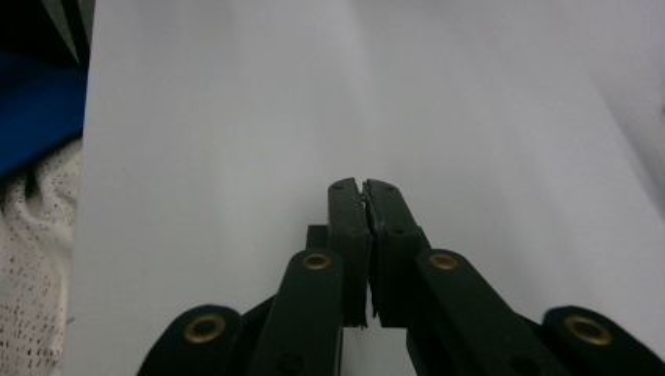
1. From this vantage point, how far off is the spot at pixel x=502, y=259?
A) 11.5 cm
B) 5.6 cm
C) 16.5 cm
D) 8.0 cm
A
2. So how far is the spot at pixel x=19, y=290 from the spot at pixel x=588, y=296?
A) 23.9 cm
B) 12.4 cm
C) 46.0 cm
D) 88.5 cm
A
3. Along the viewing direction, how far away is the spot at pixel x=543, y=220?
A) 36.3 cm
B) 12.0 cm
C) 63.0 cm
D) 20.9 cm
B
